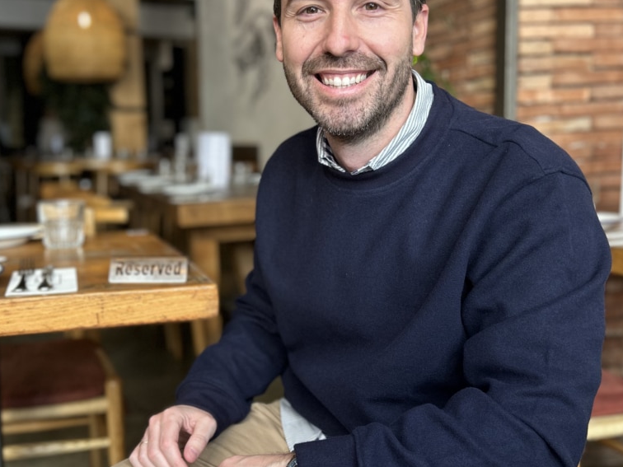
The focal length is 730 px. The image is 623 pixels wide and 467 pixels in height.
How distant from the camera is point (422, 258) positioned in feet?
3.63

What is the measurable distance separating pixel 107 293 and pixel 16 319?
161 mm

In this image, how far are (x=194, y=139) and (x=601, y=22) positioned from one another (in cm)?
854

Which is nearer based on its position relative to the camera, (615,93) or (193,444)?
(193,444)

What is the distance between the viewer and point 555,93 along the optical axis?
8.16 ft

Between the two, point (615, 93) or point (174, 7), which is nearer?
point (615, 93)

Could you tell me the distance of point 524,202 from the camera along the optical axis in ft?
3.32

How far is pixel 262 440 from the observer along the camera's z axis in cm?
133

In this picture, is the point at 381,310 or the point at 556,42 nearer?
the point at 381,310

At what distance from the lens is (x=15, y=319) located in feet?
4.04

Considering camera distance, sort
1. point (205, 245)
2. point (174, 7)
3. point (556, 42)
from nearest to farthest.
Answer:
point (556, 42)
point (205, 245)
point (174, 7)

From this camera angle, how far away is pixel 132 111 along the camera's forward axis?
317 inches

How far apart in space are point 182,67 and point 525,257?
1307 cm

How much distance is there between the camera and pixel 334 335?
1.22 meters

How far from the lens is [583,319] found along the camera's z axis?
0.97m

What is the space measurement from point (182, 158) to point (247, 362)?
9.89 ft

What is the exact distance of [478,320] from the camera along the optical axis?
3.40 feet

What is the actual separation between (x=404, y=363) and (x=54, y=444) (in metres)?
1.06

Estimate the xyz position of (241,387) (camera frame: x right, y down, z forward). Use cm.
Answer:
(-13, 28, 135)

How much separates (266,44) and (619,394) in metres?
3.31

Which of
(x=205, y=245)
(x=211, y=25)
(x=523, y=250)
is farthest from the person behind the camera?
(x=211, y=25)

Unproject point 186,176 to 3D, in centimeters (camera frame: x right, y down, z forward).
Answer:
(-70, -32, 406)

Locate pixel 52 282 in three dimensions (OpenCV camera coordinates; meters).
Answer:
(-0.49, 0.09, 1.35)
